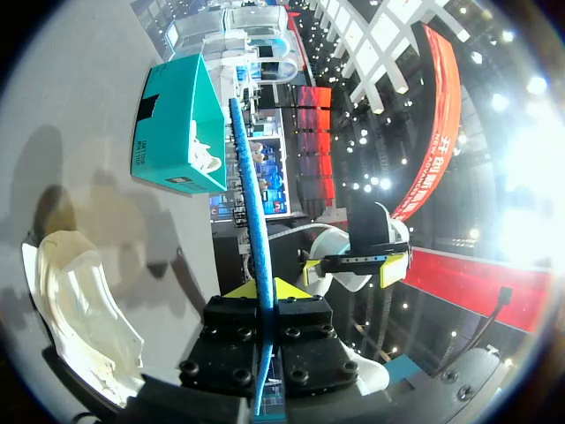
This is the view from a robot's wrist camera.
How far off is the point at 345,325 from whoever took this picture?
(A) 26.72 m (B) 6.28 m (C) 3.05 m (D) 12.96 m
B
Give me the depth of the point at 305,319.
(A) 0.12 m (B) 0.22 m (C) 0.04 m (D) 0.06 m
D
Using depth, how far is the point at 305,319 from the point at 146,95?
(A) 0.69 m (B) 0.98 m (C) 1.40 m (D) 0.49 m
D
